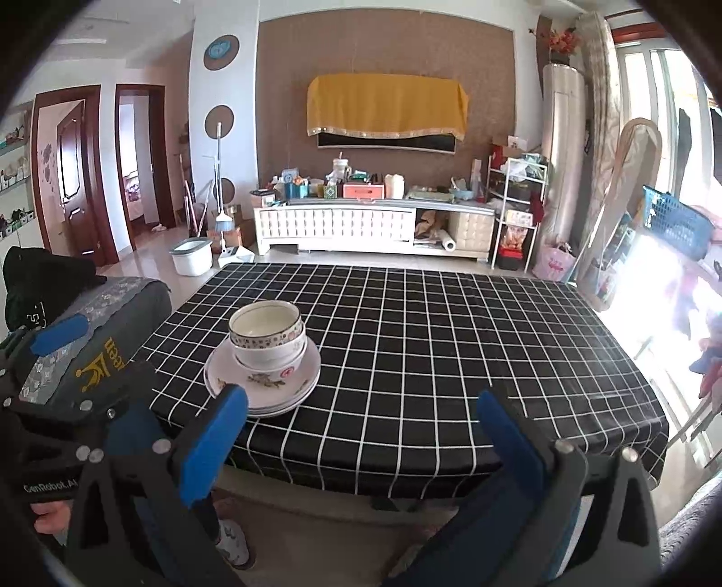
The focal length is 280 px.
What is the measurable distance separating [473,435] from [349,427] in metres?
0.17

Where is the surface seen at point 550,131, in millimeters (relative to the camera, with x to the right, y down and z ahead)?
(1334, -1232, 1303)

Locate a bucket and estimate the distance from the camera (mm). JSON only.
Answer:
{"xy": [192, 254], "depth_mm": 1543}

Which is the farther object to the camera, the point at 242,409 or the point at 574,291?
the point at 574,291

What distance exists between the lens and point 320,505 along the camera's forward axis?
1.644 feet

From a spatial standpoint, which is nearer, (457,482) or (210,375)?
(457,482)

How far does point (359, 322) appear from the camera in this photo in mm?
543

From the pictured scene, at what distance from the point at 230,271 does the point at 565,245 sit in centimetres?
202.4

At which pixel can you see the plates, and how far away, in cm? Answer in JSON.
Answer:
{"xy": [259, 387], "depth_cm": 36.3}

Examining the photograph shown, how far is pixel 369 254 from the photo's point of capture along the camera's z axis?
191.5 centimetres

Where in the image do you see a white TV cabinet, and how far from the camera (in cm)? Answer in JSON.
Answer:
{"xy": [375, 225], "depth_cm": 177.9}

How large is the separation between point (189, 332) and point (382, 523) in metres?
0.59

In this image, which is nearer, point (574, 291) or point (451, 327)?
point (451, 327)

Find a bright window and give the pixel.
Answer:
(638, 284)

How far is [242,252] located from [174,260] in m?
0.51

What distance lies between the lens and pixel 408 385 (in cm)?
40.3

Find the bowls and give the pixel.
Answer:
[267,333]

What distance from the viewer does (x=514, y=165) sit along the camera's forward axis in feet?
4.63

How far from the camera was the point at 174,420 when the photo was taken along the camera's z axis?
1.036 ft

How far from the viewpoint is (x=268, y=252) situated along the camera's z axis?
196.9 cm

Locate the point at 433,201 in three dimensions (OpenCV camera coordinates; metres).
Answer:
(0.471, -0.689, 1.674)

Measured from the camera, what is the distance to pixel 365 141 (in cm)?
171.9
